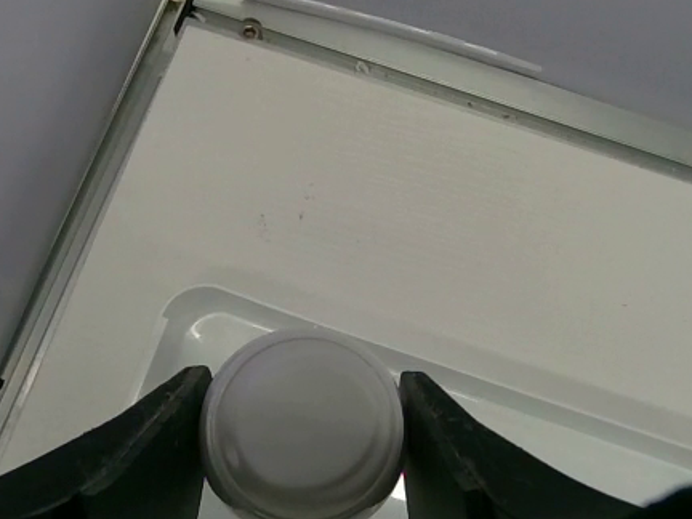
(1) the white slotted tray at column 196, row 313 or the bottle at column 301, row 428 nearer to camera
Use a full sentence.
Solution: Between the bottle at column 301, row 428 and the white slotted tray at column 196, row 313, the nearer to the camera turns out to be the bottle.
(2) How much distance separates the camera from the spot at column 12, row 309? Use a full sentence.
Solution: The range from the camera to the spot at column 12, row 309 is 11.9 in.
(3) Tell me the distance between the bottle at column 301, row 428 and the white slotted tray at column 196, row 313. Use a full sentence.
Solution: The actual distance between the bottle at column 301, row 428 and the white slotted tray at column 196, row 313 is close to 7.0 in.
